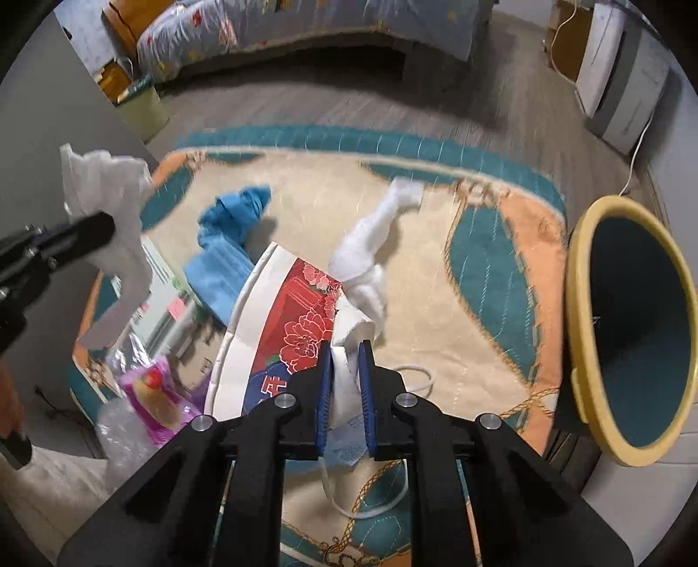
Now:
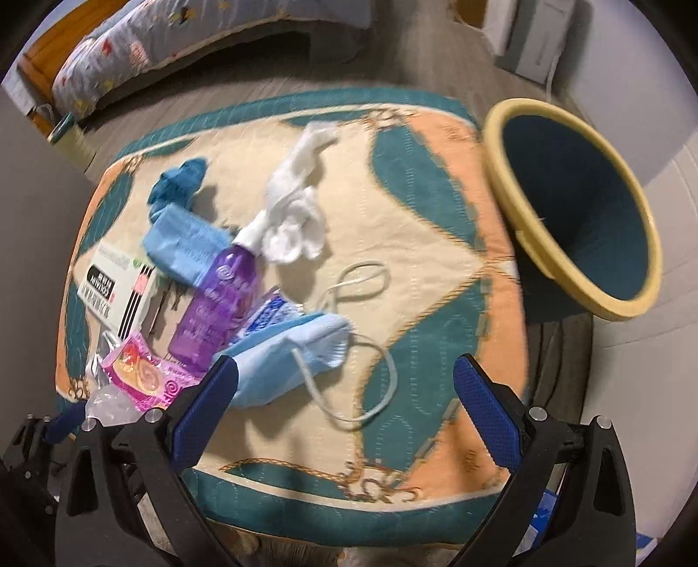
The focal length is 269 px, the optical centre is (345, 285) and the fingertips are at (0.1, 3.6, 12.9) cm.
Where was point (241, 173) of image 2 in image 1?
[307, 215]
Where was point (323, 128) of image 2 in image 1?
[407, 188]
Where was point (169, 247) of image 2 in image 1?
[211, 284]
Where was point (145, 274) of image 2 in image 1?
[182, 298]
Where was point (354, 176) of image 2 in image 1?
[428, 260]
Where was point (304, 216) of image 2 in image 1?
[366, 302]
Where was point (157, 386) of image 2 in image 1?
[174, 421]
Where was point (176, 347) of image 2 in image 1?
[199, 395]
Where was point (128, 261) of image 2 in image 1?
[167, 276]
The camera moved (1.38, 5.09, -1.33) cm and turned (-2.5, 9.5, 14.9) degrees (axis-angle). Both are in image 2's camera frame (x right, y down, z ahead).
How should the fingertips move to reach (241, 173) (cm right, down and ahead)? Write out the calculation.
Same point in image 1: (307, 215)
Lens distortion: too large to triangulate
Depth by eye ≈ 22.3 cm
Right of the camera ≈ -9.7 cm
Down from the camera ≈ -10.5 cm
From the fingertips = (right, down, depth) - fingertips = (-9.7, -10.5, 22.3) - (0.1, 3.6, 12.9) = (-9.8, -14.1, 9.4) cm
Is that point where the fingertips would close? no
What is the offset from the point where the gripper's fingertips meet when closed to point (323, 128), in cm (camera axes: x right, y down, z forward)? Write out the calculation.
Same point in image 1: (407, 188)
Lens distortion: too large to triangulate
Depth by eye ≈ 21.7 cm
Right of the camera ≈ -2.1 cm
Down from the camera ≈ -14.5 cm
From the fingertips = (right, down, depth) - fingertips = (-2.1, -14.5, 21.7) - (0.1, 3.6, 12.9) = (-2.2, -18.1, 8.8) cm
Is that point where the fingertips would close? no
